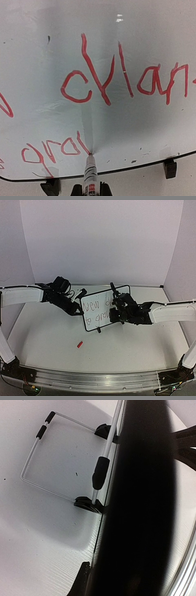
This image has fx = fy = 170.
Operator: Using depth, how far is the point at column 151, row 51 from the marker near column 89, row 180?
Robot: A string stretched from the point at column 151, row 51 to the marker near column 89, row 180 would measure 81 mm.
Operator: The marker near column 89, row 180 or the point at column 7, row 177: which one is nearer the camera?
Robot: Out of the marker near column 89, row 180 and the point at column 7, row 177, closest to the camera is the marker near column 89, row 180.
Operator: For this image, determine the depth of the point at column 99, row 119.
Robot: From where the picture was taken, the point at column 99, row 119 is about 125 mm away.
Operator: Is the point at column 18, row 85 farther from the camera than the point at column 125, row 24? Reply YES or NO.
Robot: YES.
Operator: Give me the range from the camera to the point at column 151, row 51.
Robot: The camera sees the point at column 151, row 51 at a depth of 89 mm.
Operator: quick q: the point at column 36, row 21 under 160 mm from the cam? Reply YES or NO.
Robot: YES.
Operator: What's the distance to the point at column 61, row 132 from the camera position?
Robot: The distance from the camera to the point at column 61, row 132 is 133 mm.
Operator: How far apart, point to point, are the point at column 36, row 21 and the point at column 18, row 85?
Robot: A straight line from the point at column 36, row 21 to the point at column 18, row 85 would be 44 mm long.
